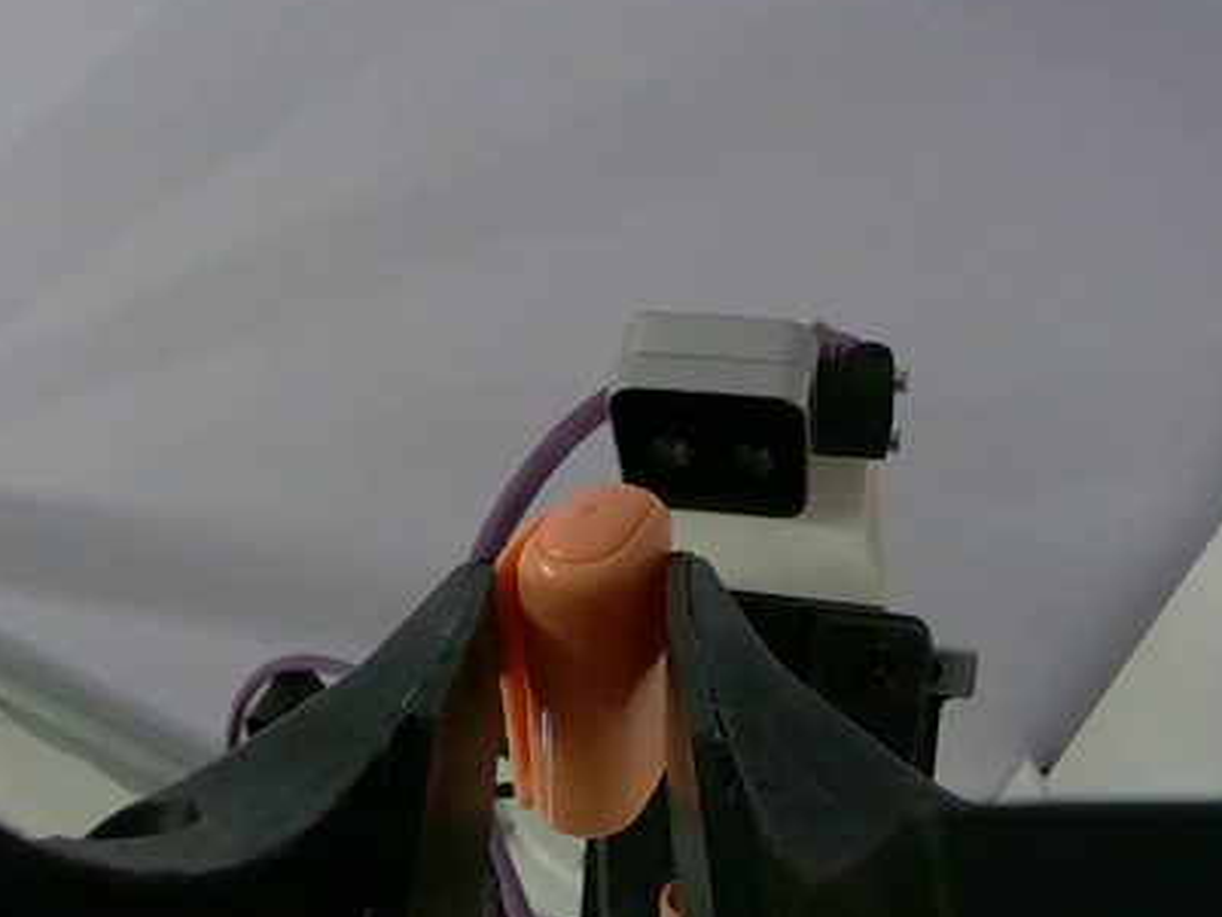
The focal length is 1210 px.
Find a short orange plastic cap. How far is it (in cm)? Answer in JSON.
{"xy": [586, 659], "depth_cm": 13.9}
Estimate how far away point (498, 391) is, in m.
0.72
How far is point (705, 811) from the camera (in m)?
0.08
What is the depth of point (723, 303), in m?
0.70
